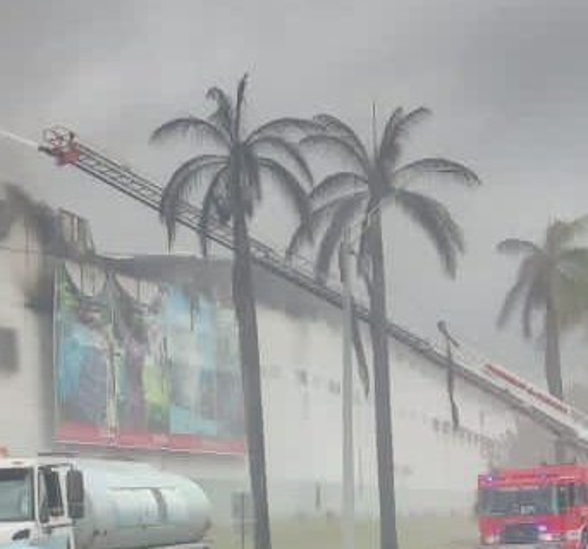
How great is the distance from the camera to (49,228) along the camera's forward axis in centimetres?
6466

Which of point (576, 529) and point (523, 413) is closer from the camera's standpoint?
point (576, 529)

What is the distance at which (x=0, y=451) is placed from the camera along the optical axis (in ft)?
81.6

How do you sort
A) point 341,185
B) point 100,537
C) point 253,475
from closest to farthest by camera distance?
point 100,537 < point 253,475 < point 341,185

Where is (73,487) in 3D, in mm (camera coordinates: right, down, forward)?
(-2670, 2576, 22976)

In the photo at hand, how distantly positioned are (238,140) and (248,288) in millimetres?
3920

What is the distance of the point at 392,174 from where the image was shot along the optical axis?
196ft

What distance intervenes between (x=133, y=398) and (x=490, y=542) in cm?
2093

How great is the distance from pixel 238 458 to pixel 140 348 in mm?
9960

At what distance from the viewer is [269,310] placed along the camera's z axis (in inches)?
3137

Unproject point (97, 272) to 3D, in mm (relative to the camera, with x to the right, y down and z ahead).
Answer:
(-6853, -59, 66221)

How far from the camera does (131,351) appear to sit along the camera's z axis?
67774 mm

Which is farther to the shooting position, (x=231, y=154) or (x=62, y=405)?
(x=62, y=405)

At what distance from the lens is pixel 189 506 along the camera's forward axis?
2898cm

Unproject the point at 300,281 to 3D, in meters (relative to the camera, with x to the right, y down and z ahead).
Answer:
(0.22, 0.25, 69.88)

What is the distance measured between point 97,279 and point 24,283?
425 cm

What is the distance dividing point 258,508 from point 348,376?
17.0 ft

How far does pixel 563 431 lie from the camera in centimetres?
6420

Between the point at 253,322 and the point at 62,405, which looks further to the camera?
the point at 62,405

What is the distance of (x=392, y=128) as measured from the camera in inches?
2355

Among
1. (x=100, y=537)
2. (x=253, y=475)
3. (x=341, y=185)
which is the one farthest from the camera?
(x=341, y=185)

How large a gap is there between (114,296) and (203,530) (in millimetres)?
38308

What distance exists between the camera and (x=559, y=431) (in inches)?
2533
